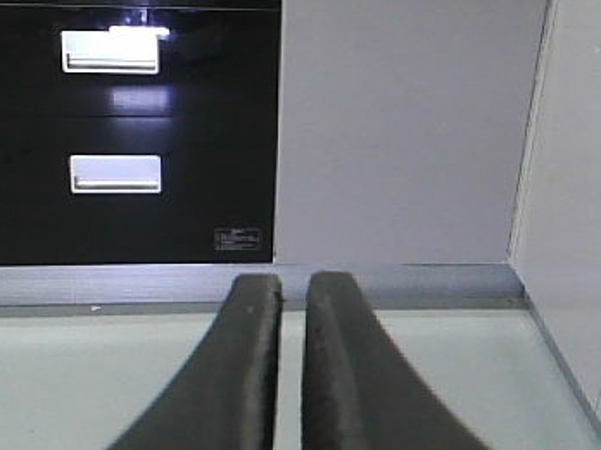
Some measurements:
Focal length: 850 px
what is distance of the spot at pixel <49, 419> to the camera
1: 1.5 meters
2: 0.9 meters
1: 1.5 meters
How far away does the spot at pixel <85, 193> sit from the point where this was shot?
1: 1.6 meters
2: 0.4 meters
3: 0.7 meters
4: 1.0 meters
1: 1.6 meters
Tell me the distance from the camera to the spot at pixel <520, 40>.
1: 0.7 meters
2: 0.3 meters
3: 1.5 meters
3: 1.5 meters
